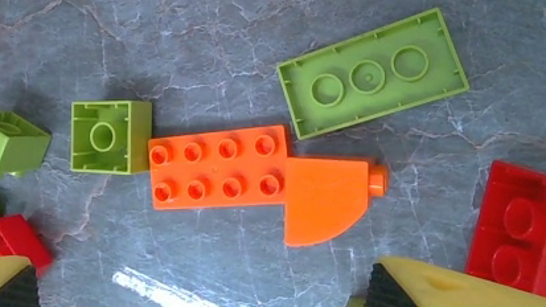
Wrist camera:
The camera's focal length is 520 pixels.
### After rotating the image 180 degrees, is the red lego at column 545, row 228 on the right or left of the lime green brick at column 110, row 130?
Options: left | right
left

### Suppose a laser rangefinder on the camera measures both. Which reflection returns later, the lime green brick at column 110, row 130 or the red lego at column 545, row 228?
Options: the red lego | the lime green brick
the lime green brick

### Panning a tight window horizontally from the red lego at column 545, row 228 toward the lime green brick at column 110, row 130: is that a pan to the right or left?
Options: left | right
left

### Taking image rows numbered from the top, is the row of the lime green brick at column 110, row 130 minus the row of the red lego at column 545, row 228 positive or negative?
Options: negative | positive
negative

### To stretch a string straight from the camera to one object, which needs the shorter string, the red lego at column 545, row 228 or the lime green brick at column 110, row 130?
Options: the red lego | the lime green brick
the red lego

